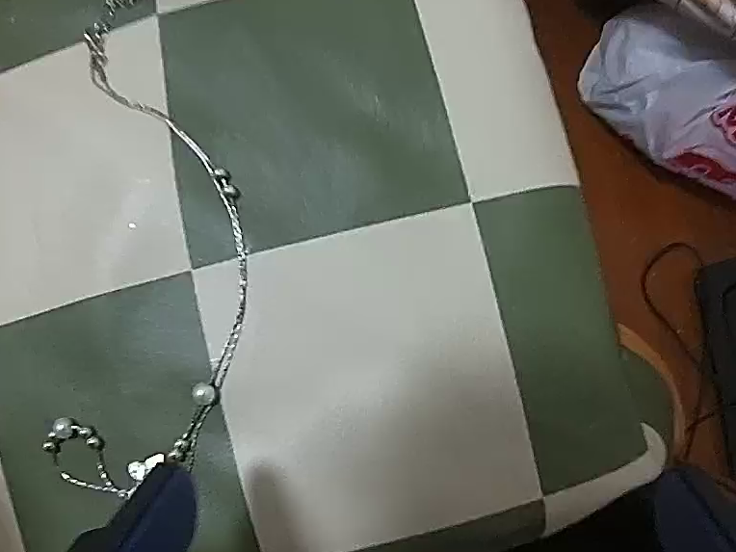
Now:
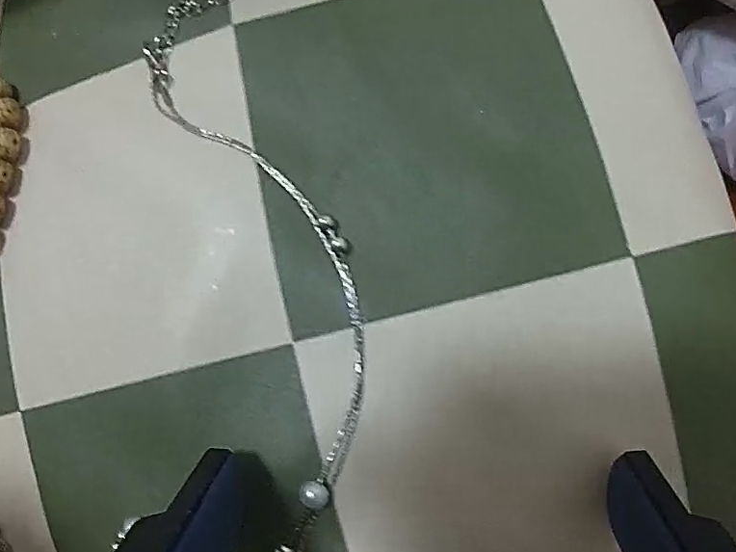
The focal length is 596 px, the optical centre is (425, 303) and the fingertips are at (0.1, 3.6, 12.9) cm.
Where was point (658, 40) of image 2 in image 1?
[510, 26]
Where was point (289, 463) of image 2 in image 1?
[185, 369]
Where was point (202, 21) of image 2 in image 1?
[133, 11]
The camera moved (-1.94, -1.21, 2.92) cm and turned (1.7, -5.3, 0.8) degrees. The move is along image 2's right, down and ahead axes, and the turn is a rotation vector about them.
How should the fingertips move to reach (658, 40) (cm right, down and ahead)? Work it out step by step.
In image 1: (510, 26)
Lens distortion: too large to triangulate
Depth ≈ 13.5 cm
Right of the camera ≈ 6.0 cm
Down from the camera ≈ -6.8 cm
From the fingertips = (right, down, depth) − fingertips = (6.0, -6.8, 13.5) − (0.1, 3.6, 12.9) = (5.9, -10.4, 0.6) cm
Between the fingers? no
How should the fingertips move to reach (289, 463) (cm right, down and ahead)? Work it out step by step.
In image 1: (185, 369)
Lens distortion: large, but it mostly cancels out here
Without the rotation = (185, 369) rotated by (-1.7, 5.3, -0.8) degrees = (247, 387)
Shift in y = 387 − 463 = -76 px
Pixels from centre = 387 − 303 = 84 px
Depth = (focal length × move down − pixels from centre × move ahead) ÷ shift = (596 × (-1.21) − 84 × 2.92) ÷ (-76) = (-721.16 − 245.28) ÷ (-76) = -966.44 ÷ (-76) = 12.7 cm
Right of the camera ≈ -3.0 cm
Down from the camera ≈ 3.6 cm
From the fingertips = (right, down, depth) − fingertips = (-3.0, 3.6, 12.7) − (0.1, 3.6, 12.9) = (-3.1, 0.0, -0.2) cm
Between the fingers? maybe
